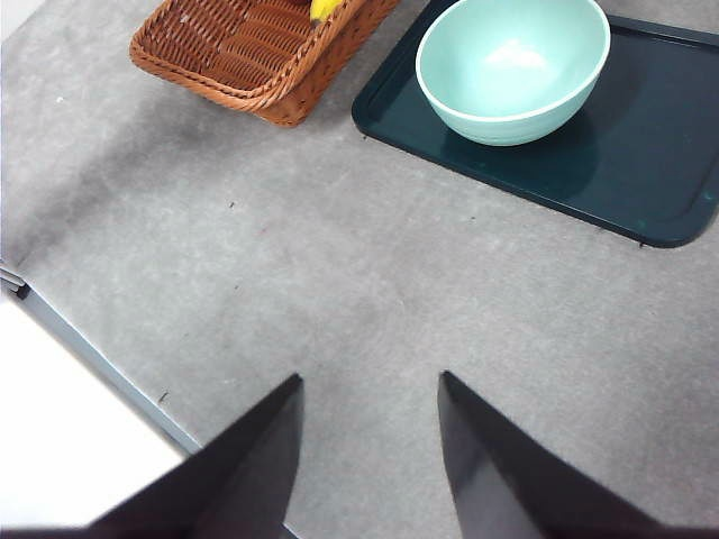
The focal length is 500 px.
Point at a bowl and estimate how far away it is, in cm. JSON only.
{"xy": [511, 72], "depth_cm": 37.6}
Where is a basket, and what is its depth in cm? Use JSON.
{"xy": [258, 51], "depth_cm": 48.1}
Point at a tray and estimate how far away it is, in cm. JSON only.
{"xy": [629, 156], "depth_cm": 32.7}
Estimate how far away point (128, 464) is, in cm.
34.1
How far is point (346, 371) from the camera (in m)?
0.324
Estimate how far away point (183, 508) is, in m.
0.071
